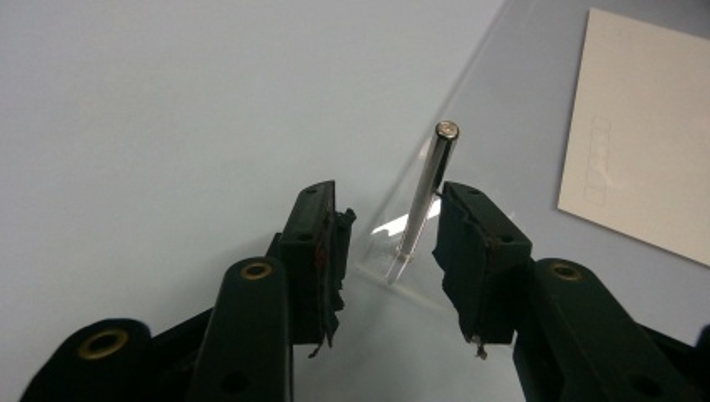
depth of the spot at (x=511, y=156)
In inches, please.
about 7 inches

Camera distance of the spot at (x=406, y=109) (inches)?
about 7 inches

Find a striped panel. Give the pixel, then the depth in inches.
not in this picture

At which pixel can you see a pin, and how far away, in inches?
(x=426, y=196), 4 inches

